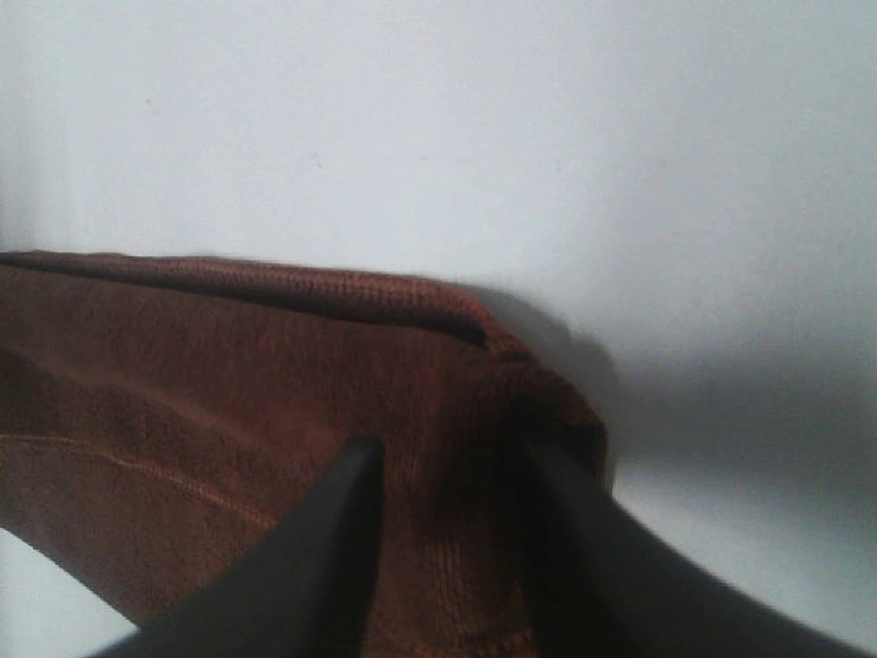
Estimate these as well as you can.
[request] State the lateral offset of the lifted towel @ (206, 398) with respect to the gripper tips. Roughly is fine. Spell it out.
[reply] left six centimetres
[request] How far ahead of the fingertips is the lifted towel @ (206, 398), measured along the gripper's pointing direction? Roughly is fine. Spell it out.
[reply] six centimetres
